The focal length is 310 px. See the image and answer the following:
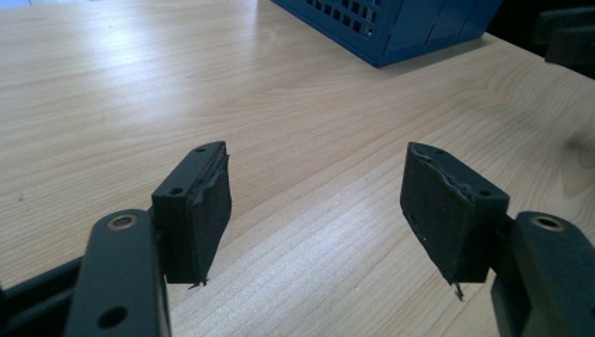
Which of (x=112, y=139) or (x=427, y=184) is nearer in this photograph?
(x=427, y=184)

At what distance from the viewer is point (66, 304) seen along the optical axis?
6.1cm

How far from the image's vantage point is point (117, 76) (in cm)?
27.5

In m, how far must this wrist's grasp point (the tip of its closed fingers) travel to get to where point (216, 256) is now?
0.10

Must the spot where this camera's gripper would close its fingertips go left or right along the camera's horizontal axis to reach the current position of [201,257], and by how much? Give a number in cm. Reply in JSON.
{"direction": "left", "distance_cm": 3.0}

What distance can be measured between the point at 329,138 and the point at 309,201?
0.229 feet

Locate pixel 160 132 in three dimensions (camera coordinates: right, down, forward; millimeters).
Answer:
(-105, -28, 232)

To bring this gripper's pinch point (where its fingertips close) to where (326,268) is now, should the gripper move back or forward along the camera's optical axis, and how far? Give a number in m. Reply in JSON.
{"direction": "forward", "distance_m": 0.067}

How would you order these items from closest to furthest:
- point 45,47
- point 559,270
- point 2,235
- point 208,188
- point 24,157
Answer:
point 559,270
point 208,188
point 2,235
point 24,157
point 45,47

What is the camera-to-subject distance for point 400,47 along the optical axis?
1.155 ft

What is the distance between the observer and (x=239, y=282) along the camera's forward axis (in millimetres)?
162

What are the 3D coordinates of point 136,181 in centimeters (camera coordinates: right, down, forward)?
(-10.5, 0.9, 19.8)

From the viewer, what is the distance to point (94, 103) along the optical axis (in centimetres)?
24.5

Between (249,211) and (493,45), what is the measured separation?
18.21 inches

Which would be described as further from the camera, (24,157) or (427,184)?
(24,157)

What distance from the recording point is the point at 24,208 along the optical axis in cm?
17.5

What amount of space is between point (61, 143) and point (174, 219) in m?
0.20

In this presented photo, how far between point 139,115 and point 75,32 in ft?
0.54

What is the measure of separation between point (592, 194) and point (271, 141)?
0.877 feet

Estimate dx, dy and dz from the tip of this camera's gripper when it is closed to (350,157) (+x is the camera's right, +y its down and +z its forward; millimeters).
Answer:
(37, -4, 134)

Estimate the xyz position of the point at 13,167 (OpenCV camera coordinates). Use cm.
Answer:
(-18.2, -0.1, 19.3)

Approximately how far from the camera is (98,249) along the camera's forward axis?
0.06 metres

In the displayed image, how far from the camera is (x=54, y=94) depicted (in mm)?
246

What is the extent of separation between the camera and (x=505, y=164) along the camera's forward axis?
26.1 cm

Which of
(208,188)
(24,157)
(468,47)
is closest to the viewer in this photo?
(208,188)

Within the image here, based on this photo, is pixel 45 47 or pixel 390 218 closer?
pixel 390 218

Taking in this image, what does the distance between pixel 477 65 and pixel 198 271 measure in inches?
17.38
